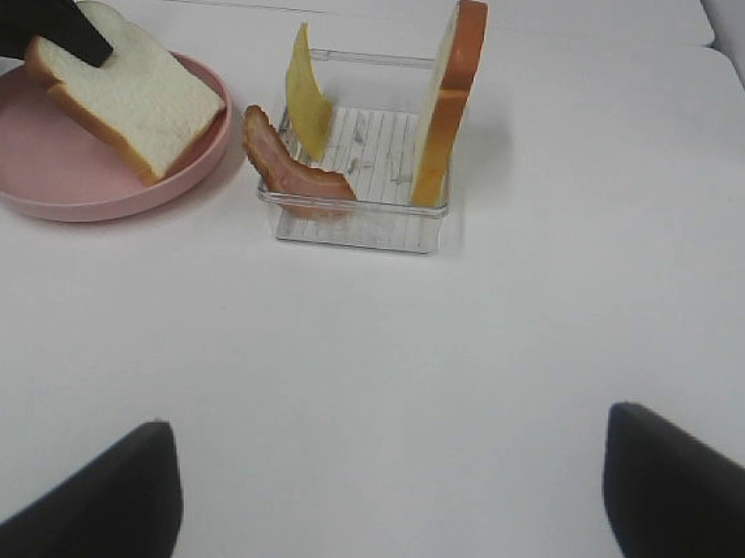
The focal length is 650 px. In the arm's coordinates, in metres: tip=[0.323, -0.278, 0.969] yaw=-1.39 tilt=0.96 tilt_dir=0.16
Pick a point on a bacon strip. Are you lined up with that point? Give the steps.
Bacon strip: at (285, 175)
Where the gripper would land if it went straight down: below the image
Error right in the image ≈ -0.056 m
Error up in the image ≈ 0.289 m
Image right, in the arm's axes = (cos(yaw), sin(yaw)) = (cos(-1.39), sin(-1.39)) = (0.180, -0.984)
Image up, in the arm's axes = (-sin(yaw), cos(yaw)) = (0.984, 0.180)
Move = error right * image right + error up * image up = -0.056 * (0.180, -0.984) + 0.289 * (0.984, 0.180) = (0.274, 0.107) m
New position = tip + move = (0.323, -0.278) + (0.274, 0.107) = (0.597, -0.171) m
Length of the move = sqrt(0.274^2 + 0.107^2) = 0.294 m
Lined up (within 0.02 m)? 0.294 >= 0.02, so no
